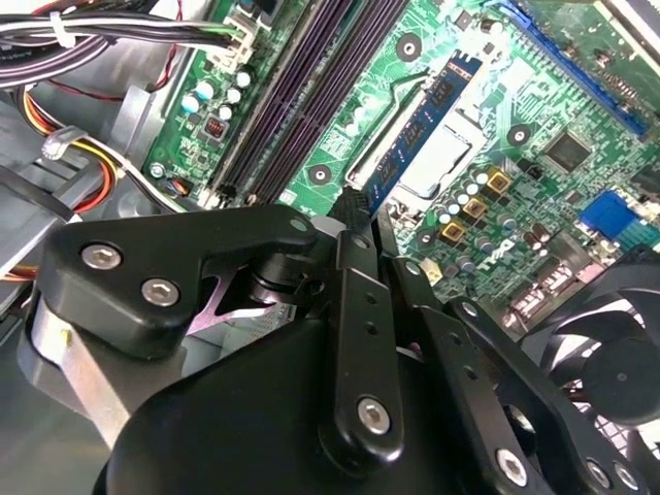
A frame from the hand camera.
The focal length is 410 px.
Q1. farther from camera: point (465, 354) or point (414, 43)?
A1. point (414, 43)

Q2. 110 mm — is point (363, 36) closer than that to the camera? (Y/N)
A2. N

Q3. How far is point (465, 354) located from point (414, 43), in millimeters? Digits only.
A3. 152

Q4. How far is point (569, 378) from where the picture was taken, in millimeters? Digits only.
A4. 201

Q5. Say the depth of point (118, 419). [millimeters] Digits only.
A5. 66

